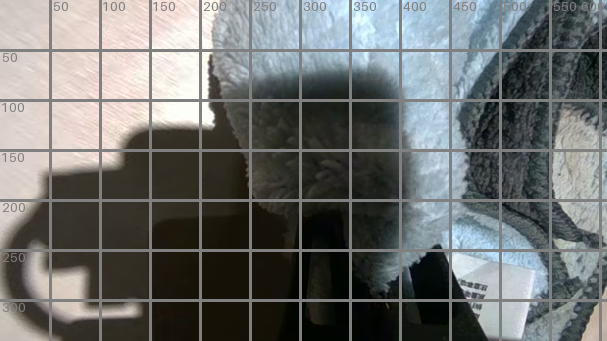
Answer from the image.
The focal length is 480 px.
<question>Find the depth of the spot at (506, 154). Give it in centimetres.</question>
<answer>14.6 cm</answer>
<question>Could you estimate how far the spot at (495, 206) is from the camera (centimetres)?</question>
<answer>14.9 cm</answer>
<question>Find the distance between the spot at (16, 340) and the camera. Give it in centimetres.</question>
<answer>15.9 cm</answer>
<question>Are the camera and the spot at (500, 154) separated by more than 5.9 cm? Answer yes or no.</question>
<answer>yes</answer>
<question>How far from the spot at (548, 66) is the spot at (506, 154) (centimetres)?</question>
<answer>2.8 cm</answer>
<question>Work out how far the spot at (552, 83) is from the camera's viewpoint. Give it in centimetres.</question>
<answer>13.8 cm</answer>
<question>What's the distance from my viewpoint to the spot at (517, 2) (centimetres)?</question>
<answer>12.9 cm</answer>
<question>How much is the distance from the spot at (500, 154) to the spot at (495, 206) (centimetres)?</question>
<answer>1.7 cm</answer>
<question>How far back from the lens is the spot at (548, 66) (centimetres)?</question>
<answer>13.8 cm</answer>
